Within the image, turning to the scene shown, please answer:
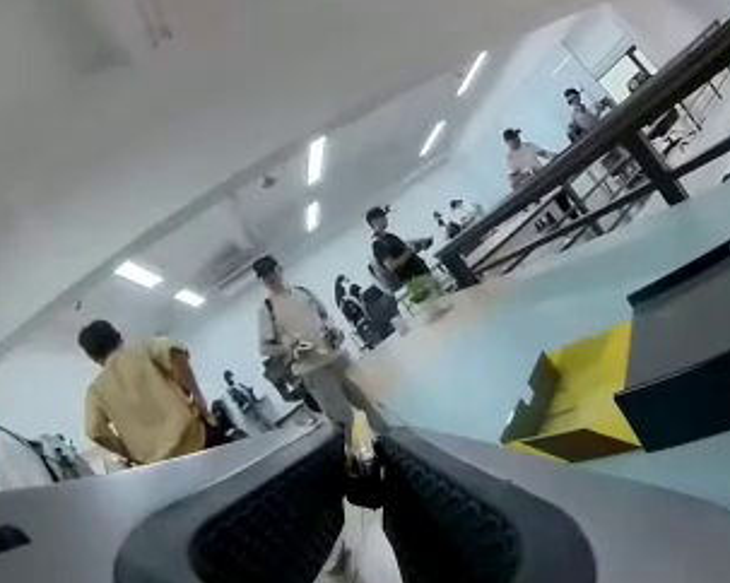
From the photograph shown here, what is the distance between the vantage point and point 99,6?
155.0 centimetres

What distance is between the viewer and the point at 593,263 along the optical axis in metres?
0.864

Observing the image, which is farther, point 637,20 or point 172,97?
point 637,20

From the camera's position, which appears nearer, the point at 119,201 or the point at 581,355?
the point at 581,355

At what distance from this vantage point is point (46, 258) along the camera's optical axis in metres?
1.796

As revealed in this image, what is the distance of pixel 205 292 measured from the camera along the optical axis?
585.4 centimetres

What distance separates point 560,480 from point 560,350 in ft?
1.696

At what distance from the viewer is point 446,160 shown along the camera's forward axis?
6325 mm

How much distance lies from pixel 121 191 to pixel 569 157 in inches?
93.25

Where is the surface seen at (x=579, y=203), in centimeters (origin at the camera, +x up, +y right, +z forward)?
(66.0, 169.8, 257.0)

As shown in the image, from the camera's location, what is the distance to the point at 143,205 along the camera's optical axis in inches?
76.97

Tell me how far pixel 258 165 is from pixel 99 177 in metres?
1.040

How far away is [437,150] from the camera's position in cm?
615.2

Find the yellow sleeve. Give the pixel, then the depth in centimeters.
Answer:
[574,393], 46.8 centimeters

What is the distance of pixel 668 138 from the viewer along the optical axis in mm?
3285

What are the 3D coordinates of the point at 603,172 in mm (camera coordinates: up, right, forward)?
(1065, 2245, 2928)

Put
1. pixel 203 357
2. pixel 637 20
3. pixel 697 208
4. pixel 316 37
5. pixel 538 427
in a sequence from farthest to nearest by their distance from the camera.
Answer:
1. pixel 203 357
2. pixel 637 20
3. pixel 316 37
4. pixel 697 208
5. pixel 538 427

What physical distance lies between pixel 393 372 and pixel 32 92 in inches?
112.15
